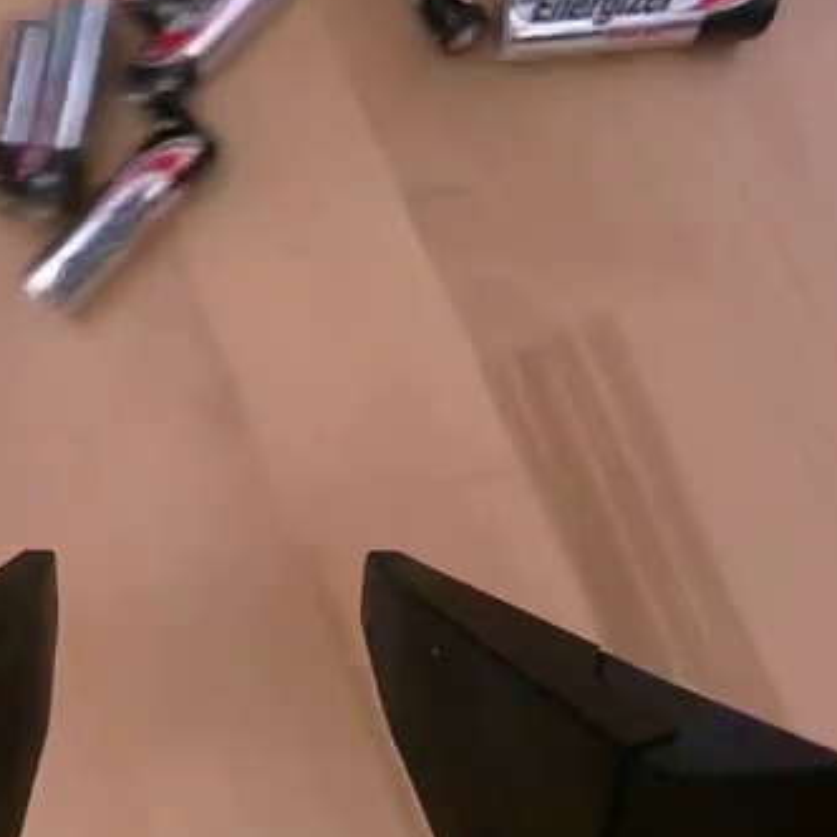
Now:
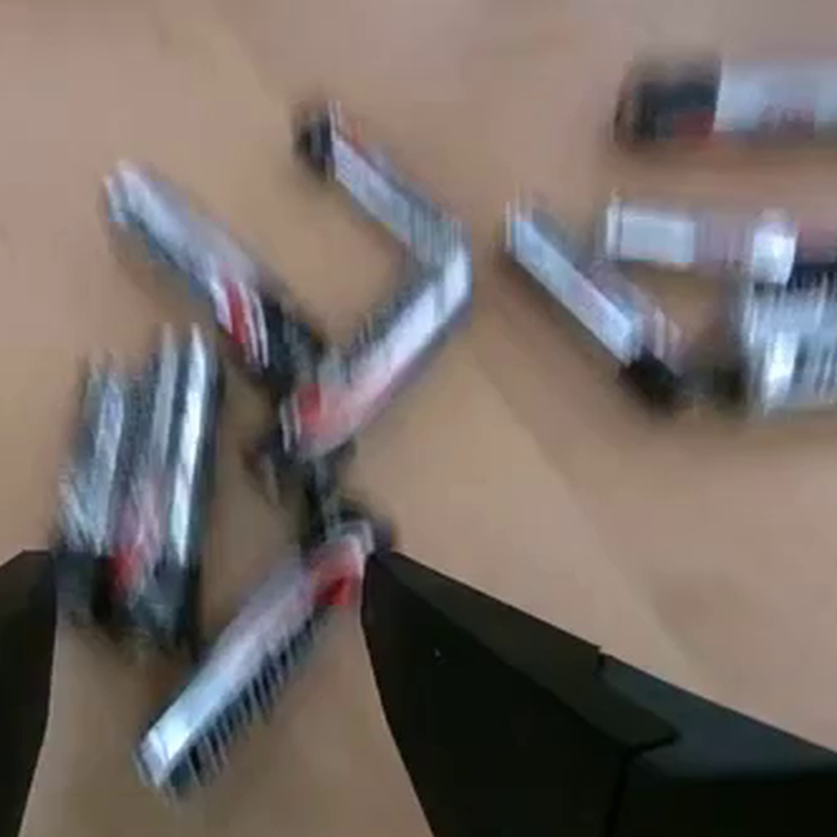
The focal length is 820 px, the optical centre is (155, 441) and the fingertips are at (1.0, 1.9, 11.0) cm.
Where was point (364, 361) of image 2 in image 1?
out of view
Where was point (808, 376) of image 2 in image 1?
[544, 16]
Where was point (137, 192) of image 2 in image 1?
out of view
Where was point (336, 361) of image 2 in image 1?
out of view
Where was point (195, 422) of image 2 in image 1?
[84, 51]
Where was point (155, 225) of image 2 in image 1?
out of view
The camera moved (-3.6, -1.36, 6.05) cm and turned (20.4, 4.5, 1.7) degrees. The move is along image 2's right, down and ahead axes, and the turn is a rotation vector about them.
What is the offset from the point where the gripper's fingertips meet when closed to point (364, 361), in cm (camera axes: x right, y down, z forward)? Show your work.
Match in image 1: out of view, so can't triangulate
Depth ≈ 13.3 cm
Right of the camera = (x - centre x) * depth / focal length = (364 - 155) * 13.3 / 820 = 3.4 cm
Down from the camera = (y - centre y) * depth / focal length = (361 - 441) * 13.3 / 820 = -1.3 cm
Offset = (right, down, depth) - fingertips = (3.4, -1.3, 13.3) - (1.0, 1.9, 11.0) = (2.4, -3.2, 2.3) cm
Between the fingers? no
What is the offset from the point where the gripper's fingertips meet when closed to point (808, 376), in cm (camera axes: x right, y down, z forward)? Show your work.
Match in image 1: (544, 16)
Lens distortion: small
Without the rotation = (544, 16) rotated by (-20.4, -4.5, -1.7) degrees = (425, 339)
Disparity in x = 425 - 808 = -383 px
Pixels from centre = 425 - 155 = 270 px
Depth = (focal length * move right - pixels from centre * move ahead) / disparity = (820 * (-3.6) - 270 * 6.05) / (-383) = (-2952 - 1633.5) / (-383) = -4585.5 / (-383) = 12.0 cm
Right of the camera ≈ 9.7 cm
Down from the camera ≈ -1.0 cm
Offset = (right, down, depth) - fingertips = (9.7, -1.0, 12.0) - (1.0, 1.9, 11.0) = (8.7, -2.9, 1.0) cm
Between the fingers? no
